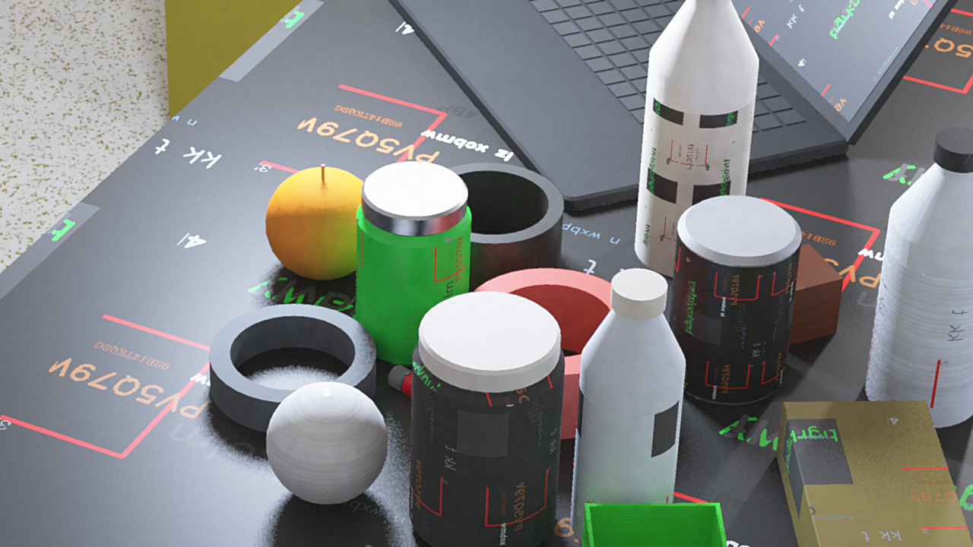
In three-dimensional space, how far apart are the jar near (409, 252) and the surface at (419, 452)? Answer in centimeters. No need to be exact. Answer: The distance separating the jar near (409, 252) and the surface at (419, 452) is roughly 16cm.
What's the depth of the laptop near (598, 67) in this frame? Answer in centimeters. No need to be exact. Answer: The camera sees the laptop near (598, 67) at a depth of 192cm.
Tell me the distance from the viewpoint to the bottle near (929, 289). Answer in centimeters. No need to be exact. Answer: The distance from the camera to the bottle near (929, 289) is 155cm.
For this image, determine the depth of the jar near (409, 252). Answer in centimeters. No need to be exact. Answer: The z-distance from the camera to the jar near (409, 252) is 158cm.
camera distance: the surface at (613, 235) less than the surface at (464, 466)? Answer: no
